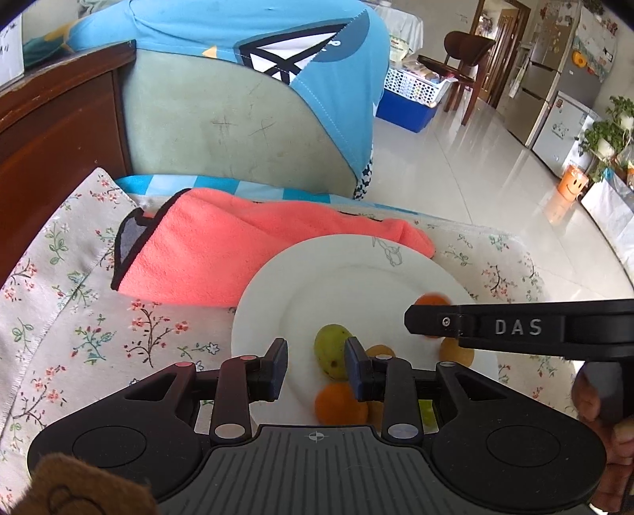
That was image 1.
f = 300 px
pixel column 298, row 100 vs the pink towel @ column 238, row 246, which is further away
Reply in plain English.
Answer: My answer is pixel column 298, row 100.
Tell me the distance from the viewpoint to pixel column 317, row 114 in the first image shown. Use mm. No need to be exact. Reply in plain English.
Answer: It's roughly 280 mm from the lens.
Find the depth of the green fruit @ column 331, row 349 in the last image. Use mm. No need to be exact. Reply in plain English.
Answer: The depth is 178 mm.
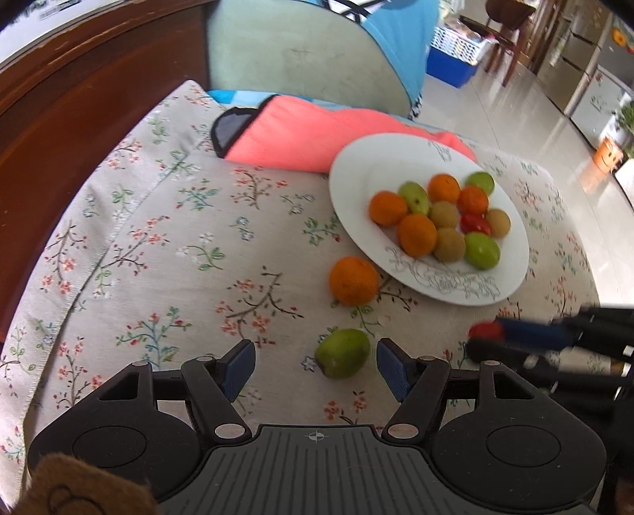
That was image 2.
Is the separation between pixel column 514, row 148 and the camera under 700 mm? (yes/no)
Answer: no
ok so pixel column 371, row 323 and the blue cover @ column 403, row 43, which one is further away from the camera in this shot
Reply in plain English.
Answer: My answer is the blue cover @ column 403, row 43.
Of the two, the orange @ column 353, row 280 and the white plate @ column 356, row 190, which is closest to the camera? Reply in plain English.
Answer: The orange, it seems.
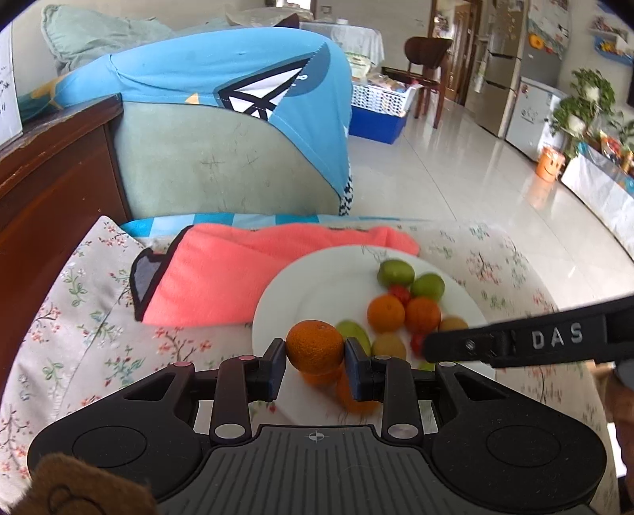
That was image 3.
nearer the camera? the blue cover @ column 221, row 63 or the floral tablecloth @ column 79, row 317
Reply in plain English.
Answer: The closer one is the floral tablecloth.
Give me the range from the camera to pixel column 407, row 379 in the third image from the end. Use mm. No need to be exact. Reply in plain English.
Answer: Looks like 85 mm.
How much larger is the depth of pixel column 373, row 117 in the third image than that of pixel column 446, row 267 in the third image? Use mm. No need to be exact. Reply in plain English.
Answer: Roughly 1219 mm farther from the camera.
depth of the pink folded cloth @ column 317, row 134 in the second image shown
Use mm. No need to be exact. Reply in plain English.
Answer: I'd say 273 mm.
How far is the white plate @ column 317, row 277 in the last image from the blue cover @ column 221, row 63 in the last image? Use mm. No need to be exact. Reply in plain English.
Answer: That's roughly 264 mm.
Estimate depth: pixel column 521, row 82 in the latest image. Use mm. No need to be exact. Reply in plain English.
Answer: Its depth is about 1818 mm.
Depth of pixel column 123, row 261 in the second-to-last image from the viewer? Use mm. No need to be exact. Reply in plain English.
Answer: I'd estimate 203 mm.
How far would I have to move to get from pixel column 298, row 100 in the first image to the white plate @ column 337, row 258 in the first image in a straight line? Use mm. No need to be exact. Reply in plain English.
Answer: Looks like 174 mm.
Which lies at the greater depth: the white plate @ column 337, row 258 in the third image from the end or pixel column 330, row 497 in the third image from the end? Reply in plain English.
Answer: The white plate @ column 337, row 258 in the third image from the end.
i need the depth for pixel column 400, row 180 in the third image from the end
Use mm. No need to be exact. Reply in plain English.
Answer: It's 1088 mm away.
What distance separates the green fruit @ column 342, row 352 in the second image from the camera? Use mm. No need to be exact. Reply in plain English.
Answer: Somewhere near 165 mm.
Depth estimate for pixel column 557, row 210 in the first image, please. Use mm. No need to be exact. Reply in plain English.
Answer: Approximately 1417 mm.
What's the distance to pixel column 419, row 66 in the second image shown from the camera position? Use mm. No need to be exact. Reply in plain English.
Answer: Its depth is about 314 mm.
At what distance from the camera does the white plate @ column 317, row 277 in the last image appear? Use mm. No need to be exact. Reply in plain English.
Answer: About 272 mm.
